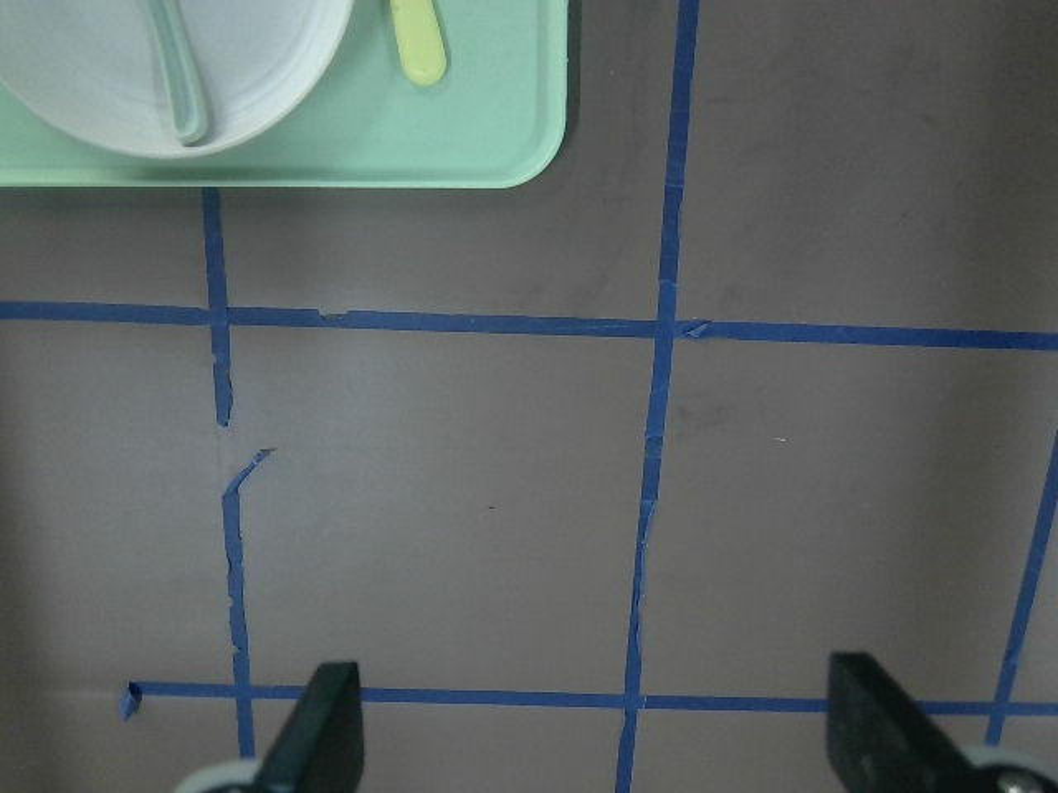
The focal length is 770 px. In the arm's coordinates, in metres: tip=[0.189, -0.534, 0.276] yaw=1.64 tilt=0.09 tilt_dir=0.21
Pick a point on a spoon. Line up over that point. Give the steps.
Spoon: pixel (182, 75)
Going straight down, the gripper lands at: (550, 405)
Gap right in the picture ~ -0.181 m
Gap up in the picture ~ 0.177 m
Picture right, in the arm's axes = (cos(yaw), sin(yaw)) = (cos(1.64), sin(1.64)) = (-0.069, 0.998)
Picture up, in the arm's axes = (-sin(yaw), cos(yaw)) = (-0.998, -0.069)
Move = gap right * picture right + gap up * picture up = -0.181 * (-0.069, 0.998) + 0.177 * (-0.998, -0.069) = (-0.164, -0.193) m
New position = tip + move = (0.189, -0.534) + (-0.164, -0.193) = (0.025, -0.727) m
Length of the move = sqrt((-0.164)**2 + (-0.193)**2) = 0.253 m
Lined up before the move (within 0.02 m)? 0.253 >= 0.02, so no
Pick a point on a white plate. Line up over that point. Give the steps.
White plate: pixel (78, 58)
Going straight down, the gripper lands at: (550, 405)
Gap right in the picture ~ -0.233 m
Gap up in the picture ~ 0.187 m
Picture right, in the arm's axes = (cos(yaw), sin(yaw)) = (cos(1.64), sin(1.64)) = (-0.069, 0.998)
Picture up, in the arm's axes = (-sin(yaw), cos(yaw)) = (-0.998, -0.069)
Move = gap right * picture right + gap up * picture up = -0.233 * (-0.069, 0.998) + 0.187 * (-0.998, -0.069) = (-0.171, -0.245) m
New position = tip + move = (0.189, -0.534) + (-0.171, -0.245) = (0.018, -0.779) m
Length of the move = sqrt((-0.171)**2 + (-0.245)**2) = 0.299 m
Lined up before the move (within 0.02 m)? 0.299 >= 0.02, so no
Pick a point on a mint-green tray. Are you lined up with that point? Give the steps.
Mint-green tray: pixel (486, 128)
Going straight down, the gripper lands at: (550, 405)
Gap right in the picture ~ -0.030 m
Gap up in the picture ~ 0.148 m
Picture right, in the arm's axes = (cos(yaw), sin(yaw)) = (cos(1.64), sin(1.64)) = (-0.069, 0.998)
Picture up, in the arm's axes = (-sin(yaw), cos(yaw)) = (-0.998, -0.069)
Move = gap right * picture right + gap up * picture up = -0.030 * (-0.069, 0.998) + 0.148 * (-0.998, -0.069) = (-0.146, -0.040) m
New position = tip + move = (0.189, -0.534) + (-0.146, -0.040) = (0.043, -0.574) m
Length of the move = sqrt((-0.146)**2 + (-0.040)**2) = 0.151 m
Lined up (within 0.02 m)? 0.151 >= 0.02, so no
